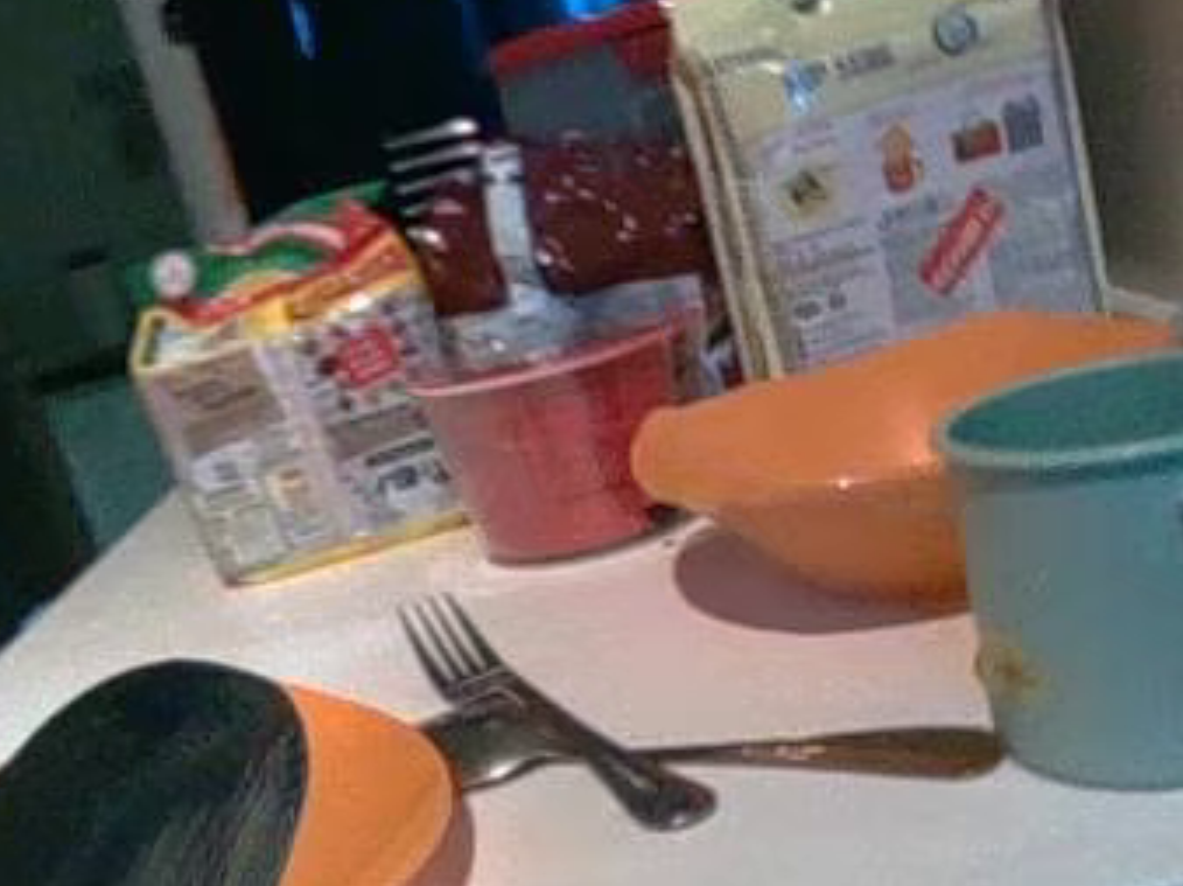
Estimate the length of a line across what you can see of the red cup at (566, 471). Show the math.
Physical size ≈ 7.8 cm
Edge pixels: (542, 362), (584, 550)
Size in the image = √((584 − 542)² + (550 − 362)²) = 193 px
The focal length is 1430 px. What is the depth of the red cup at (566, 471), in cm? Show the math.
Distance from the camera = focal length × physical size / size in the image = 1430 × 7.8 / 193 = 57.8 cm
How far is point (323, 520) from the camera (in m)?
0.667
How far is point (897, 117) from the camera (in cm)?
54.7
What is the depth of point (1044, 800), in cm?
31.4
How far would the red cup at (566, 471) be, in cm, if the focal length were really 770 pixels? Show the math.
Distance from the camera = focal length × physical size / size in the image = 770 × 7.8 / 193 = 31.1 cm
